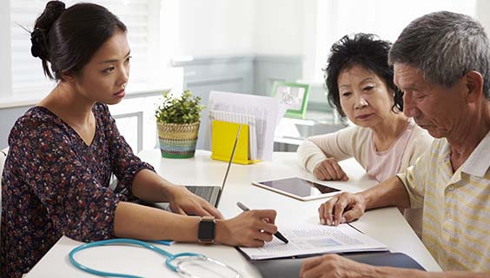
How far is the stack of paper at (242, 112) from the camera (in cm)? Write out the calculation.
Edges: (208, 116), (282, 116)
Actual span ~ 28.8 cm
Span in pixels = 282 - 208 = 74 px
Focal length ~ 640 px
Distance = focal length * actual span / span in pixels = 640 * 28.8 / 74 = 249.1 cm
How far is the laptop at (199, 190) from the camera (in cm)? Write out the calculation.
Edges: (155, 206), (243, 125)
Actual span ~ 37.8 cm
Span in pixels = sqrt((243 - 155)**2 + (206 - 125)**2) = 120 px
Distance = focal length * actual span / span in pixels = 640 * 37.8 / 120 = 201.6 cm
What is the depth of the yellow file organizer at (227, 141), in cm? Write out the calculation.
Edges: (211, 148), (255, 148)
Actual span ~ 17.8 cm
Span in pixels = 255 - 211 = 44 px
Distance = focal length * actual span / span in pixels = 640 * 17.8 / 44 = 258.9 cm
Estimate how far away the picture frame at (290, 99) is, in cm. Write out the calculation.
Edges: (272, 92), (309, 92)
Actual span ~ 23.2 cm
Span in pixels = 309 - 272 = 37 px
Distance = focal length * actual span / span in pixels = 640 * 23.2 / 37 = 401.3 cm
